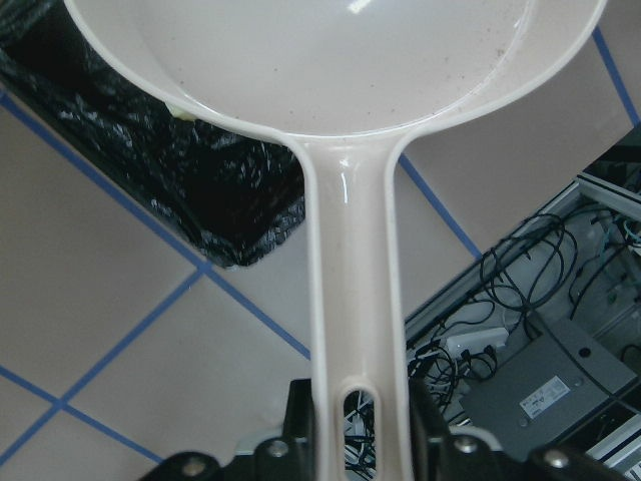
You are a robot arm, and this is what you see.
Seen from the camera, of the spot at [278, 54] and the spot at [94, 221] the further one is the spot at [94, 221].
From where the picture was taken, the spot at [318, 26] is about 20.9 cm away.
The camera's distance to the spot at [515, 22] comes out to 20.0 cm.
